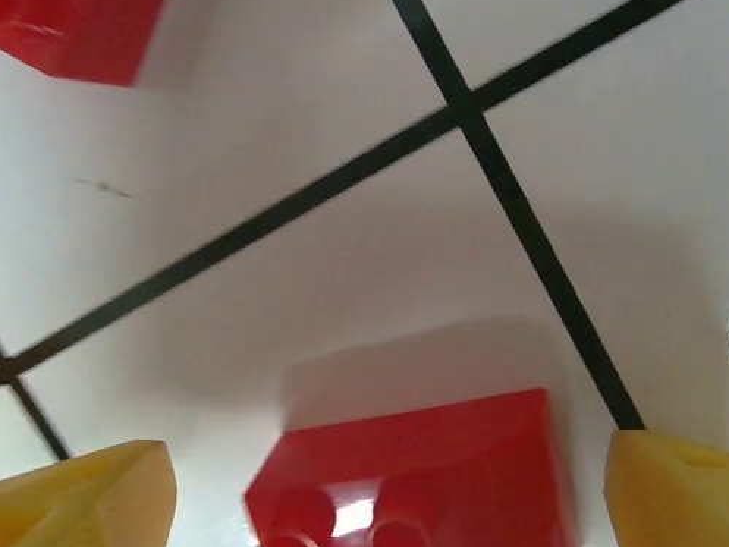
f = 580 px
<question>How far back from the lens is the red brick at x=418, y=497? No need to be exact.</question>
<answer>9 cm.</answer>
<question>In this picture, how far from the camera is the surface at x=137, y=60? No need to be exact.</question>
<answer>9 cm.</answer>
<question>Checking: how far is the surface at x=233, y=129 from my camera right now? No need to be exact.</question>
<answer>9 cm.</answer>
